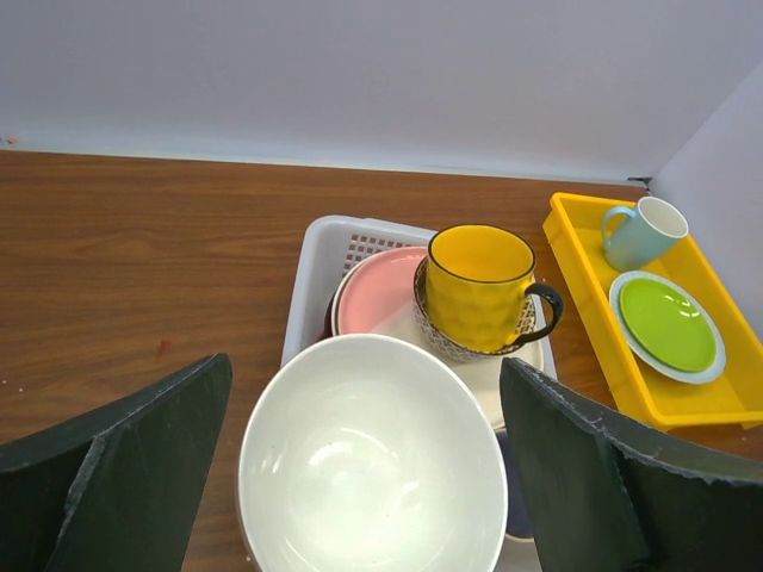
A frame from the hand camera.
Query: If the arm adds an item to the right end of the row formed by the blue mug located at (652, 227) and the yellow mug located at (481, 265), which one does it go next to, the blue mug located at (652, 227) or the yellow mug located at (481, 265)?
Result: The blue mug
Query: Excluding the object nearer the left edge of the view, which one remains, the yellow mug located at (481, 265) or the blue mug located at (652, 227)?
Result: The blue mug
